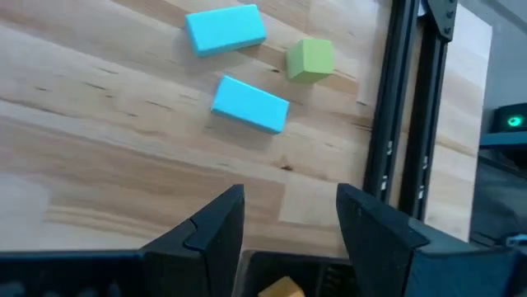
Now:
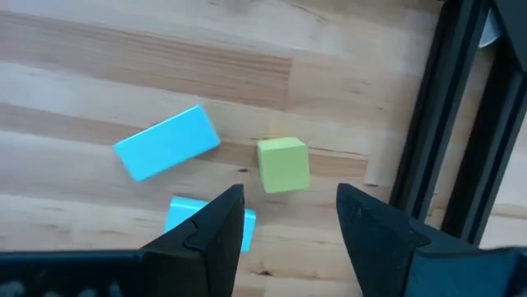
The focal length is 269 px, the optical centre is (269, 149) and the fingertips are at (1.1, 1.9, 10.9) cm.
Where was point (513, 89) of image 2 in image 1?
[437, 49]
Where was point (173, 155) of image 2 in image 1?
[231, 36]
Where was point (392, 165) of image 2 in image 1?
[374, 91]
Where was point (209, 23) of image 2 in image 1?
out of view
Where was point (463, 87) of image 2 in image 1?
[411, 47]
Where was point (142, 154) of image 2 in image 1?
[210, 27]
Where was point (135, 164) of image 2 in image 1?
[202, 33]
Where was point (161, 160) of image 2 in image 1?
[225, 35]
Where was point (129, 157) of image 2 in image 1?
[199, 26]
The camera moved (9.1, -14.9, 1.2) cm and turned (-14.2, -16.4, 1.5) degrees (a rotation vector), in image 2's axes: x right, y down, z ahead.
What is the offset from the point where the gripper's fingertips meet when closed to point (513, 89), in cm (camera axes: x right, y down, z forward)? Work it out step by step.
In image 1: (437, 49)
Lens distortion: small
Corrected for the turn = (437, 49) rotated by (14.2, 16.4, -1.5) degrees = (614, -94)
Shift in y = -94 − 89 = -183 px
Pixels from centre = -94 − 149 = -243 px
Depth = (focal length × move down − pixels from centre × move ahead) ÷ shift = (269 × (-14.9) − (-243) × 1.2) ÷ (-183) = (-4008.1 − (-291.6)) ÷ (-183) = -3716.5 ÷ (-183) = 20.3 cm
Right of the camera ≈ 18.6 cm
Down from the camera ≈ -4.6 cm
From the fingertips = (right, down, depth) − fingertips = (18.6, -4.6, 20.3) − (1.1, 1.9, 10.9) = (17.5, -6.5, 9.4) cm
Between the fingers? no
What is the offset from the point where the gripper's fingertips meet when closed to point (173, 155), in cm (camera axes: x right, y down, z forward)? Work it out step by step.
In image 1: (231, 36)
Lens distortion: small
Corrected for the turn = (231, 36) rotated by (14.2, 16.4, -1.5) degrees = (305, -53)
Shift in y = -53 − 155 = -208 px
Pixels from centre = -53 − 149 = -202 px
Depth = (focal length × move down − pixels from centre × move ahead) ÷ shift = (269 × (-14.9) − (-202) × 1.2) ÷ (-208) = (-4008.1 − (-242.4)) ÷ (-208) = -3765.7 ÷ (-208) = 18.1 cm
Right of the camera = (x − centre x) × depth ÷ focal length = (173 − 269) × 18.1 ÷ 269 = -6.5 cm
Down from the camera = (y − centre y) × depth ÷ focal length = (155 − 149) × 18.1 ÷ 269 = 0.4 cm
From the fingertips = (right, down, depth) − fingertips = (-6.5, 0.4, 18.1) − (1.1, 1.9, 10.9) = (-7.6, -1.5, 7.2) cm
Between the fingers? no
